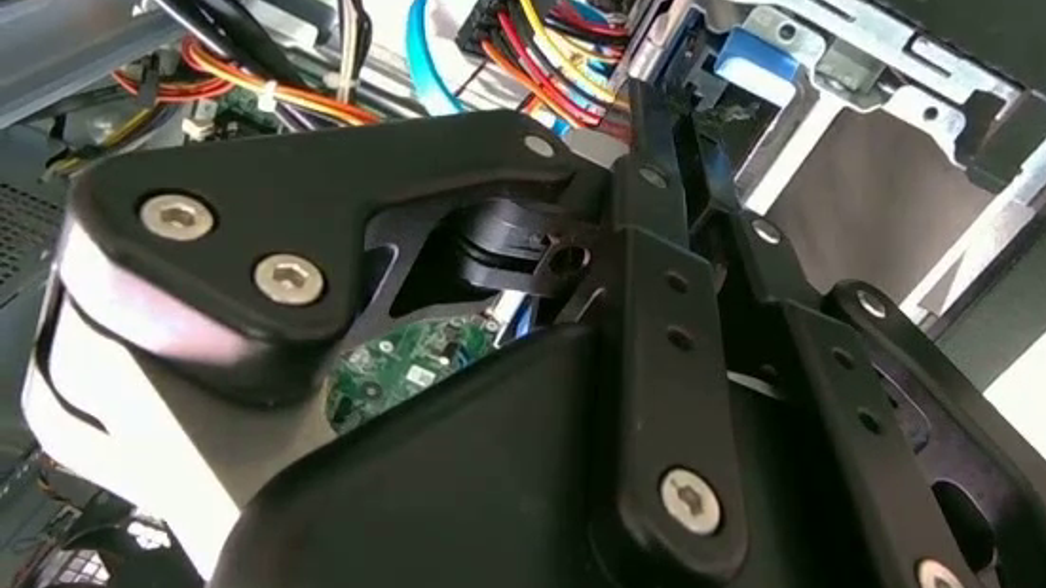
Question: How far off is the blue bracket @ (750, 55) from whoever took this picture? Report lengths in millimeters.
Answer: 152 millimeters

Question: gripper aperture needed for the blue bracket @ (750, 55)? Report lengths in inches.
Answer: 0.4 inches

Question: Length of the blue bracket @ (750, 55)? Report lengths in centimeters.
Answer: 1.7 centimeters

